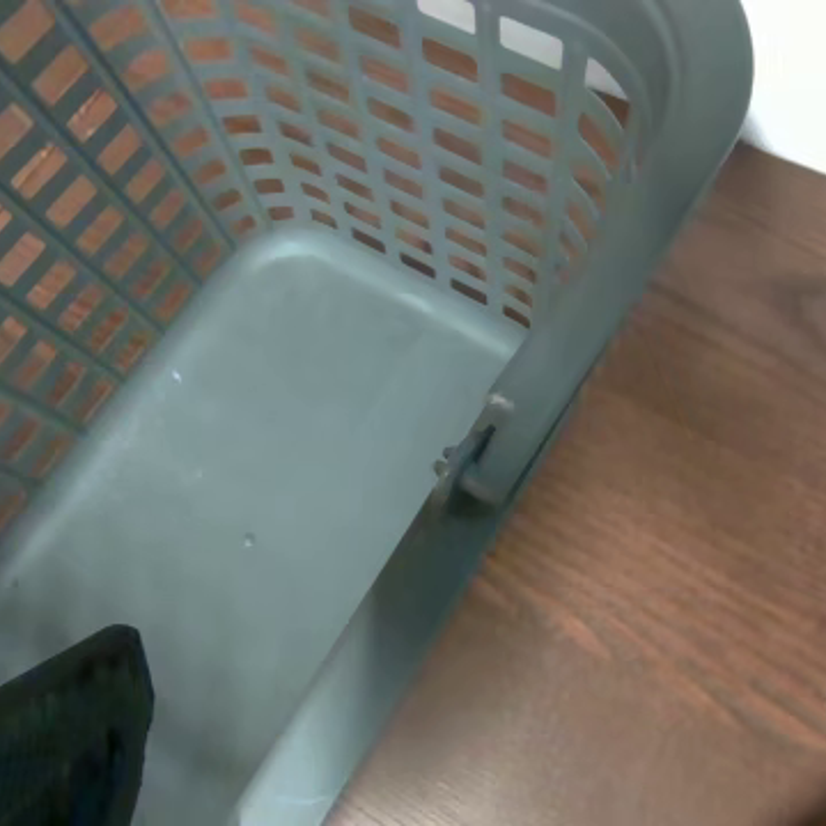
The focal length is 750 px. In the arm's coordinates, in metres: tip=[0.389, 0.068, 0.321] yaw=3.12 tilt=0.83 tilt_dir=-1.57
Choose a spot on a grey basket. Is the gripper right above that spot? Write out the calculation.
Grey basket: pixel (283, 221)
Where the gripper would land: (514, 697)
Gap right in the image ~ -0.141 m
Gap up in the image ~ 0.271 m
Image right, in the arm's axes = (cos(yaw), sin(yaw)) = (cos(3.12), sin(3.12)) = (-1.000, 0.022)
Image up, in the arm's axes = (-sin(yaw), cos(yaw)) = (-0.022, -1.000)
Move = gap right * image right + gap up * image up = -0.141 * (-1.000, 0.022) + 0.271 * (-0.022, -1.000) = (0.135, -0.274) m
Target = tip + move = (0.389, 0.068) + (0.135, -0.274) = (0.524, -0.206) m
Distance to move = sqrt(0.135**2 + (-0.274)**2) = 0.305 m
Lined up (within 0.02 m)? 0.305 >= 0.02, so no
